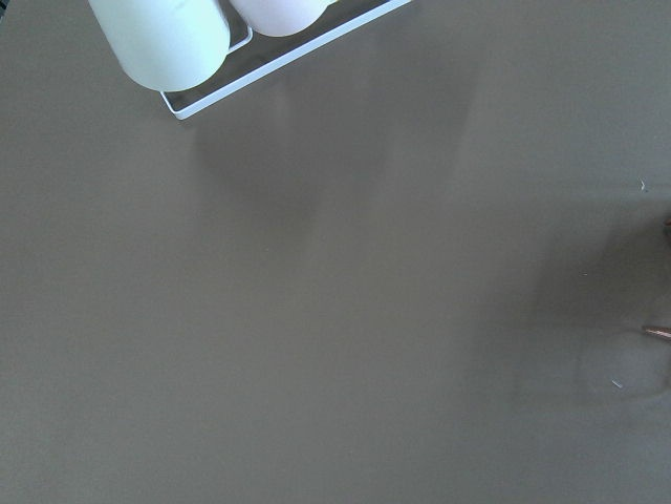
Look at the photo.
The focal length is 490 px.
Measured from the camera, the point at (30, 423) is 38 cm away.
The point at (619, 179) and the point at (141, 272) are 40 cm apart.
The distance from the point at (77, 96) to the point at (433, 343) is 35 cm.
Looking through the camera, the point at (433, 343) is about 39 cm away.
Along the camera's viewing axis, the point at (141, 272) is 39 cm out.
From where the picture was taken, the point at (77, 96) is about 40 cm away.
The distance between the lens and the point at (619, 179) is 40 cm.
